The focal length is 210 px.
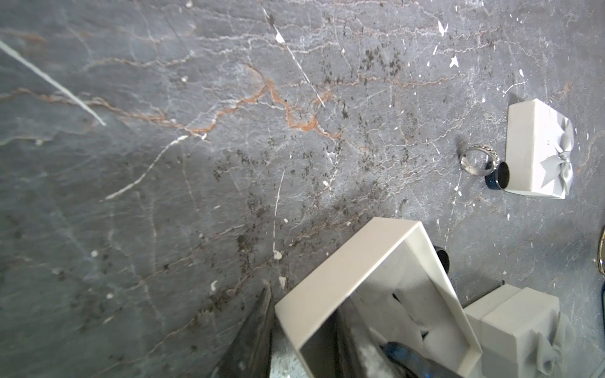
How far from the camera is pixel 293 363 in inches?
3.94

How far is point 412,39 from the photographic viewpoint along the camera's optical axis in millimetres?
134

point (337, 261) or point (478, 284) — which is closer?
point (337, 261)

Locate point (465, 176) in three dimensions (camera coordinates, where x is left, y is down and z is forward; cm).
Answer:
(-12.4, -0.3, 16.0)

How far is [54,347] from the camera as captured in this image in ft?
0.22

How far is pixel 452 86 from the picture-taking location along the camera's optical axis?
0.15 m

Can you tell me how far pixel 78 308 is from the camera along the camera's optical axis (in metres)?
0.07

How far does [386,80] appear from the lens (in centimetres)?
12.5

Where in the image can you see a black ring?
[498, 177]

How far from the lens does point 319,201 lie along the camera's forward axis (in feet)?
0.35

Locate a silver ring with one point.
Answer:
(476,160)

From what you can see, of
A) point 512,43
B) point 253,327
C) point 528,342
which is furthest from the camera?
point 512,43

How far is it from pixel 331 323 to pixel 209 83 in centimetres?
10.1

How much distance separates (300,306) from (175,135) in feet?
0.26

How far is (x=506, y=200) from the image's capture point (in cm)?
18.8

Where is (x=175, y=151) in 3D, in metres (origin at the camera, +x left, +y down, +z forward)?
(0.048, -0.010, 0.080)

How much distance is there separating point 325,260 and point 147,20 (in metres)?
0.12

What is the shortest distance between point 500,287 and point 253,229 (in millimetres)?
221

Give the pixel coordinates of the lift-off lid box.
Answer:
[341, 272]

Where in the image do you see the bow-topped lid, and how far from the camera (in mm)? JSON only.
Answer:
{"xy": [540, 150], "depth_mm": 171}

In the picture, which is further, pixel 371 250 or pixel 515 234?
pixel 515 234

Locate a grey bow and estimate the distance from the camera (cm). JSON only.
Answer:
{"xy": [547, 354], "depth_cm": 13.6}
